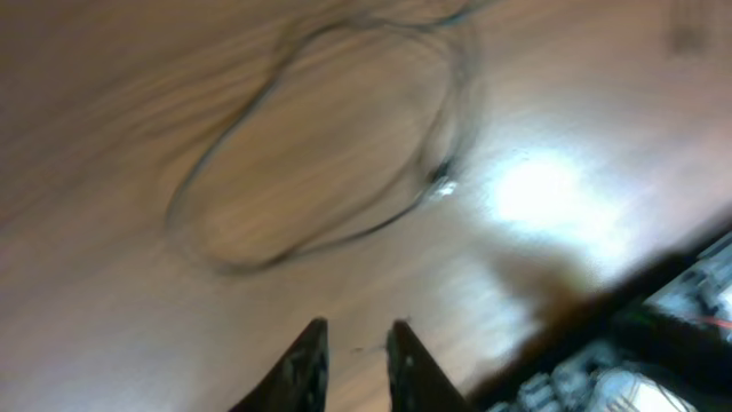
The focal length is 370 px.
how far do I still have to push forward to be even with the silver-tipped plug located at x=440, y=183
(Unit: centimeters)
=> Estimated 20.7 cm.
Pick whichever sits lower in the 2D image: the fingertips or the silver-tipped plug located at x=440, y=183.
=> In the 2D image, the fingertips appear lower than the silver-tipped plug located at x=440, y=183.
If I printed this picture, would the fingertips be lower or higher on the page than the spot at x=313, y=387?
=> In the picture, the fingertips appear higher than the spot at x=313, y=387.
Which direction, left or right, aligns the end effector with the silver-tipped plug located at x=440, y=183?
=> Pretty sure it's right.
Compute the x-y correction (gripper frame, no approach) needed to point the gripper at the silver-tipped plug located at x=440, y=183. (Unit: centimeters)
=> You'd move 6.0 cm to the right and 4.3 cm down.
